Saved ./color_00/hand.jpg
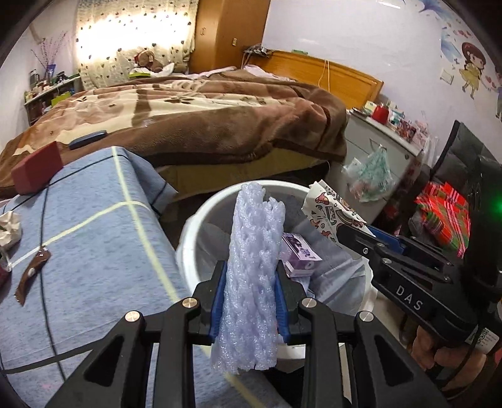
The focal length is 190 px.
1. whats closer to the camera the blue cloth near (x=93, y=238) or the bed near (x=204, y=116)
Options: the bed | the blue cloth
the blue cloth
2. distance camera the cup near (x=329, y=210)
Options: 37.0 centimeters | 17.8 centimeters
17.8 centimeters
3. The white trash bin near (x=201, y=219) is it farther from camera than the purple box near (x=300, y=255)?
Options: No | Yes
No
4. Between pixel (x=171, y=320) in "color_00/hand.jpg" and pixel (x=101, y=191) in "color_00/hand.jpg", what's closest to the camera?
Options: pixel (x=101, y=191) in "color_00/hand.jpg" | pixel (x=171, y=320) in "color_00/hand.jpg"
pixel (x=171, y=320) in "color_00/hand.jpg"
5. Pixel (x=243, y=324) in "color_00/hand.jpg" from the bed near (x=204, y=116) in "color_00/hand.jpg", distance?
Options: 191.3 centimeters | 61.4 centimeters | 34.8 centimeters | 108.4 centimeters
61.4 centimeters
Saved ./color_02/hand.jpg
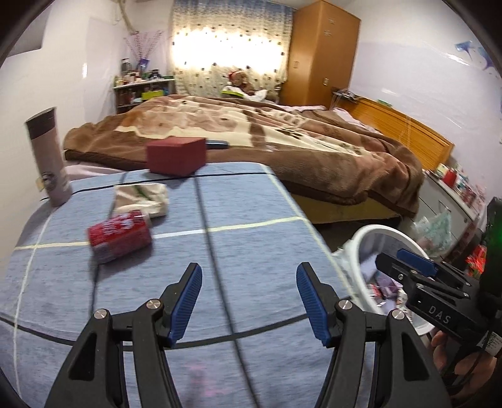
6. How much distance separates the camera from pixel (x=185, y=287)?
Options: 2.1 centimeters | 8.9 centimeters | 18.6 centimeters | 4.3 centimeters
8.9 centimeters
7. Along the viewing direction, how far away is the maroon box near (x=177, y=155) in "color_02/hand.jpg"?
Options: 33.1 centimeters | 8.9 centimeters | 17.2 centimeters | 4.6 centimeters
33.1 centimeters
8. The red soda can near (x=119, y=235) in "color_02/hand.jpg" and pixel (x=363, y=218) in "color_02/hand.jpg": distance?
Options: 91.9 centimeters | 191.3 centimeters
91.9 centimeters
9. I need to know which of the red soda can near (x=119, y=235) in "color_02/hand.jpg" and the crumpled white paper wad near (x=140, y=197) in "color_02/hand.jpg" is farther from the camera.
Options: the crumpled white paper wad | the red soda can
the crumpled white paper wad
